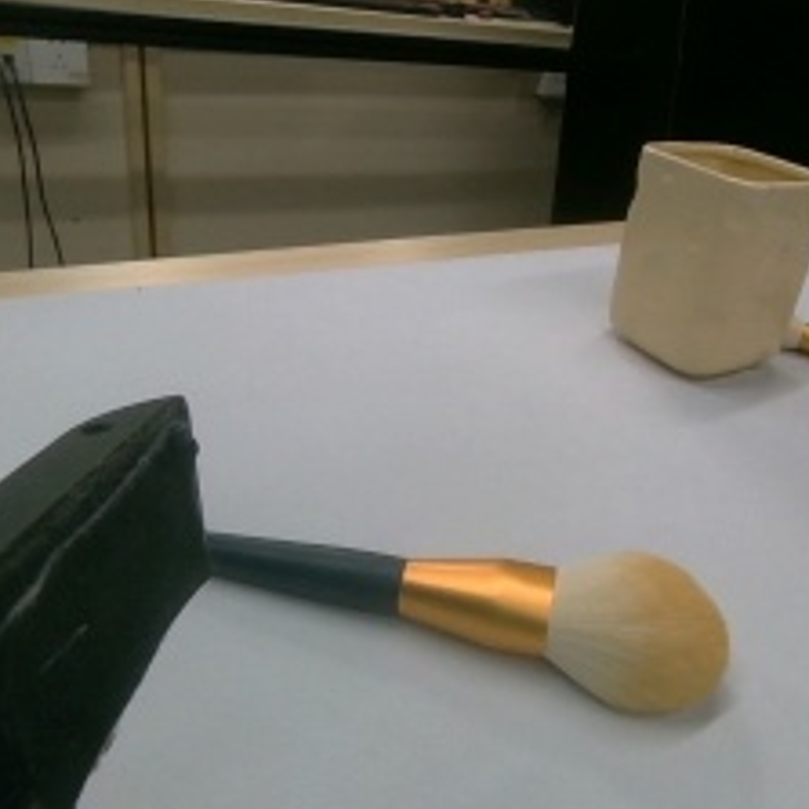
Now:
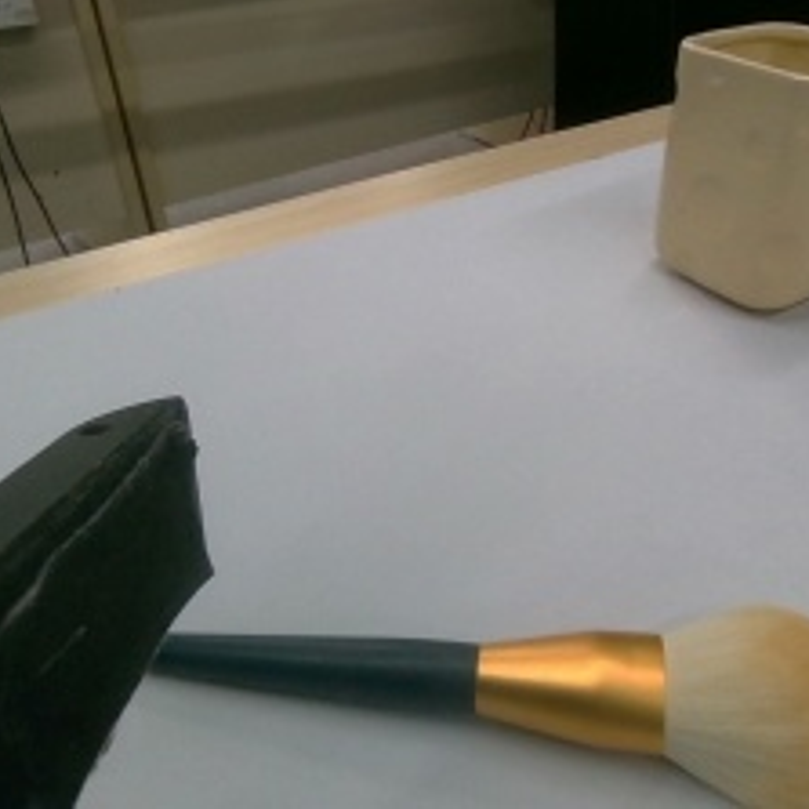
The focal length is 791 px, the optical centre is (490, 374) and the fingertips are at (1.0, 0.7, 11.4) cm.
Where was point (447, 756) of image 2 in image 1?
[373, 648]
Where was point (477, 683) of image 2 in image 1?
[401, 585]
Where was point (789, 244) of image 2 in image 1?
[716, 320]
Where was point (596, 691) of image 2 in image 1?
[496, 598]
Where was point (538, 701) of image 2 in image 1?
[449, 604]
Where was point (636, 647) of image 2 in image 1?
[534, 572]
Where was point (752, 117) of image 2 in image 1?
[693, 209]
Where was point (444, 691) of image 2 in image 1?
[374, 589]
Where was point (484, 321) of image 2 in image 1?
[453, 353]
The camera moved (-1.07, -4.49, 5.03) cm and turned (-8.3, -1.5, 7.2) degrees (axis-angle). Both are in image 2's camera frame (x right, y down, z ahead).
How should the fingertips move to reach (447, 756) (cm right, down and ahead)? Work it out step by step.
Same point in image 1: (373, 648)
Lens distortion: small
With the camera's turn undone = (373, 648) rotated by (8.3, 1.5, -7.2) degrees = (425, 535)
Parallax in y = 535 - 756 = -221 px
Pixels from centre = 535 - 374 = 161 px
Depth = (focal length × move down - pixels from centre × move ahead) / parallax = (791 × (-4.49) - 161 × 5.03) / (-221) = (-3551.59 - 809.83) / (-221) = -4361.42 / (-221) = 19.7 cm
Right of the camera = (x - centre x) × depth / focal length = (447 - 490) × 19.7 / 791 = -1.1 cm
Down from the camera = (y - centre y) × depth / focal length = (756 - 374) × 19.7 / 791 = 9.5 cm
Offset = (right, down, depth) - fingertips = (-1.1, 9.5, 19.7) - (1.0, 0.7, 11.4) = (-2.1, 8.8, 8.3) cm
Between the fingers? no
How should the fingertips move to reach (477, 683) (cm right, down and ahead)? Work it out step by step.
Same point in image 1: (401, 585)
Lens distortion: small
With the camera's turn undone = (401, 585) rotated by (8.3, 1.5, -7.2) degrees = (443, 474)
Parallax in y = 474 - 683 = -209 px
Pixels from centre = 474 - 374 = 100 px
Depth = (focal length × move down - pixels from centre × move ahead) / parallax = (791 × (-4.49) - 100 × 5.03) / (-209) = (-3551.59 - 503) / (-209) = -4054.59 / (-209) = 19.4 cm
Right of the camera = (x - centre x) × depth / focal length = (477 - 490) × 19.4 / 791 = -0.3 cm
Down from the camera = (y - centre y) × depth / focal length = (683 - 374) × 19.4 / 791 = 7.6 cm
Offset = (right, down, depth) - fingertips = (-0.3, 7.6, 19.4) - (1.0, 0.7, 11.4) = (-1.3, 6.9, 8.0) cm
Between the fingers? no
